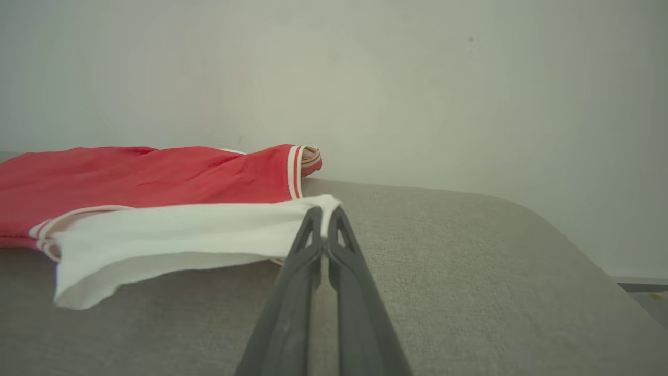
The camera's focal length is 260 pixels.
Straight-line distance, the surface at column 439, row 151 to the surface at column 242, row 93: 386 mm.
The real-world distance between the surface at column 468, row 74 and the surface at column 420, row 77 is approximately 82 mm.
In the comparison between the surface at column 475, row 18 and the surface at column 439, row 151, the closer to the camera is the surface at column 475, row 18.
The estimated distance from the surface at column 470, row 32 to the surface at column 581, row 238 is 557 mm.
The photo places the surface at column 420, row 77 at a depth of 442 mm.
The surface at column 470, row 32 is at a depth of 406 mm.
